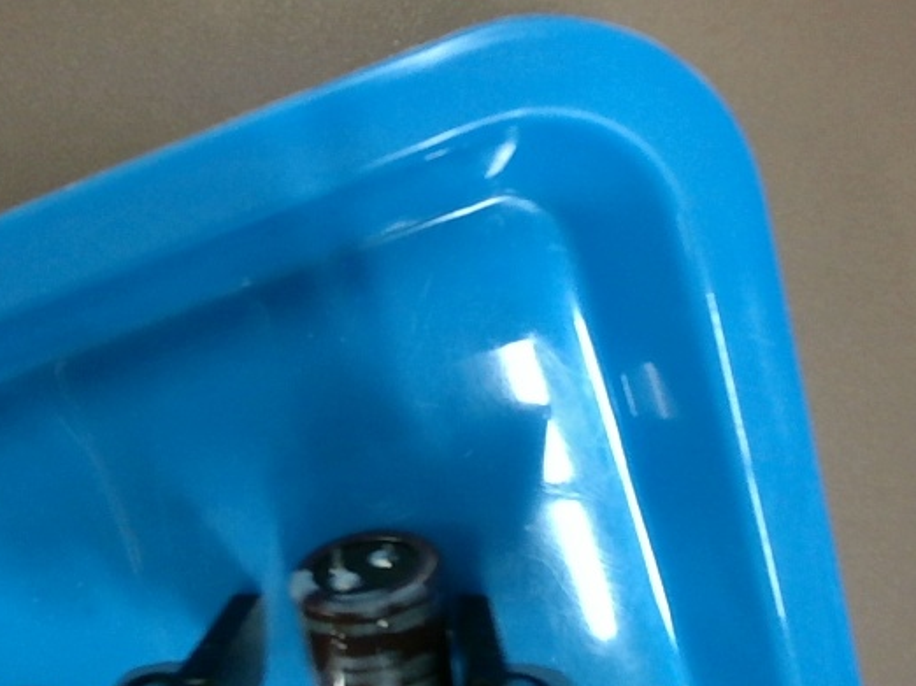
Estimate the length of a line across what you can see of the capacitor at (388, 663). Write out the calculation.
Physical size ≈ 2.7 cm
Edge pixels: (316, 682), (445, 649)
Apparent size = √((445 − 316)² + (682 − 649)²) = 133 px
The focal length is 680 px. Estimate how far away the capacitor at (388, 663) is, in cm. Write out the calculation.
Depth = focal length × physical size ÷ apparent size = 680 × 2.7 ÷ 133 = 13.8 cm
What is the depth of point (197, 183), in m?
0.098
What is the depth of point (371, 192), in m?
0.107
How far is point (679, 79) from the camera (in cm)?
9.5
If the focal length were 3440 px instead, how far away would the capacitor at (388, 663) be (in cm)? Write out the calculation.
Depth = focal length × physical size ÷ apparent size = 3440 × 2.7 ÷ 133 = 69.8 cm
